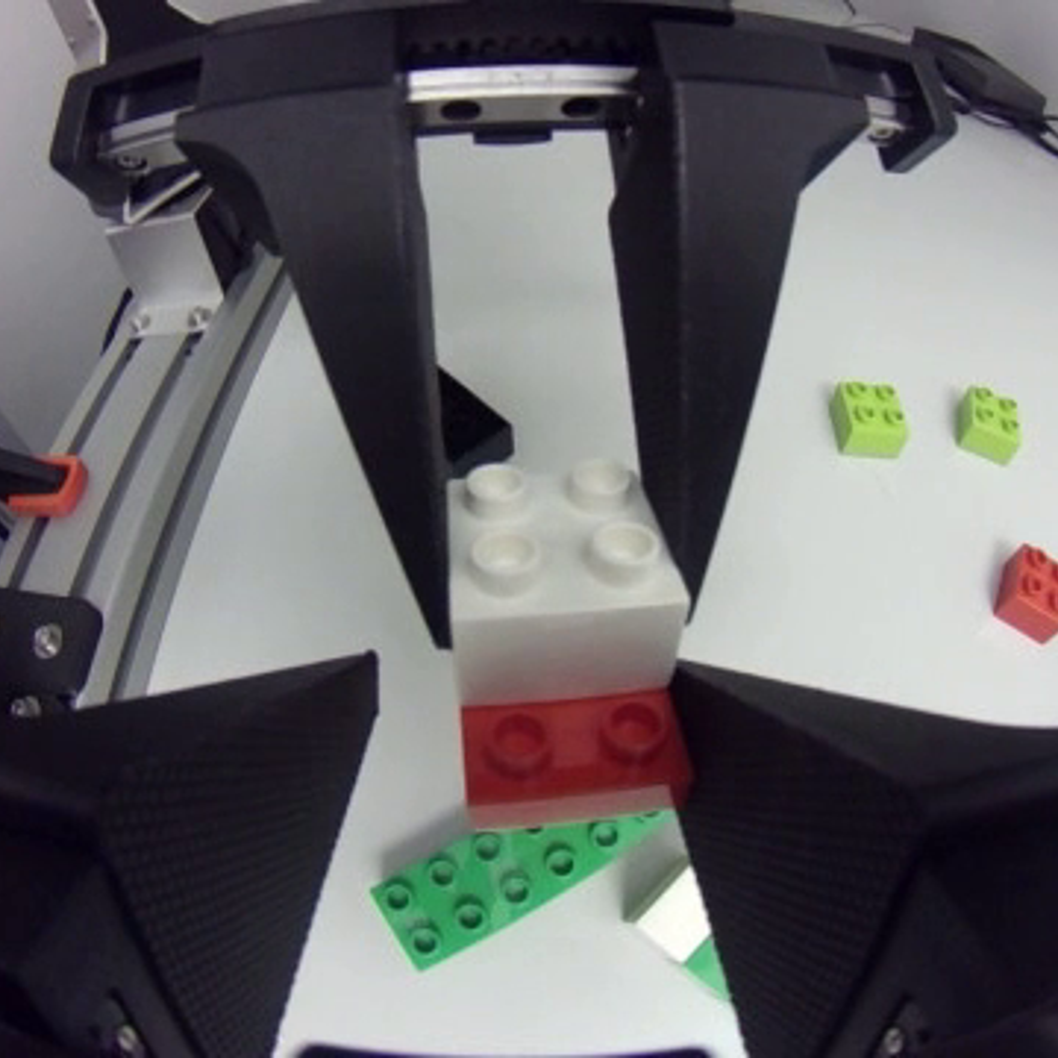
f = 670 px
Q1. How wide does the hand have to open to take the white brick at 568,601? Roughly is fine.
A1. 3 cm wide.

